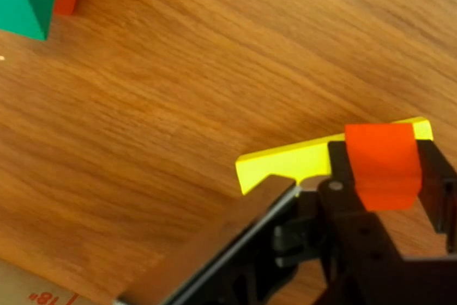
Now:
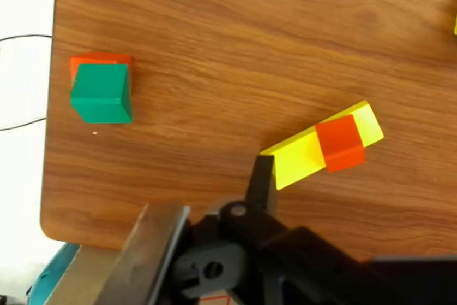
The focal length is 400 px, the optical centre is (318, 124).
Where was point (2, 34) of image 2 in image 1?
hidden
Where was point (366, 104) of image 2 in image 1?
[423, 122]
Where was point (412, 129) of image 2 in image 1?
out of view
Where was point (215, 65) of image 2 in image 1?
[210, 3]
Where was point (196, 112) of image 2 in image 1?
[161, 67]
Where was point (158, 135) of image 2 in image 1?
[94, 87]
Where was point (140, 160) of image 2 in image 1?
[56, 119]
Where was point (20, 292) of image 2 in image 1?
out of view
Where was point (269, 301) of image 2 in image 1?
on the gripper
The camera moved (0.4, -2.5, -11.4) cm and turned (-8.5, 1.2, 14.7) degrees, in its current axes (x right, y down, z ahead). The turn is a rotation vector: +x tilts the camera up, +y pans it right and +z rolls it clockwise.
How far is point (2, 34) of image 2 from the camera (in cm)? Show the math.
Match in image 1: hidden, so can't triangulate
Estimated depth ≈ 101.0 cm
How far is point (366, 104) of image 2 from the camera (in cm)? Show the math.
Match in image 1: (423, 122)
Lens distortion: small
With the camera's turn undone = (423, 122) rotated by (8.5, -1.2, -14.7) degrees = (404, 37)
Parallax in y = 37 - 104 = -67 px
Pixels from centre = 37 - 124 = -87 px
Depth = (focal length × move down - pixels from centre × move ahead) / parallax = (400 × (-2.5) - (-87) × (-11.4)) / (-67) = (-1000 - 991.8) / (-67) = -1991.8 / (-67) = 29.7 cm
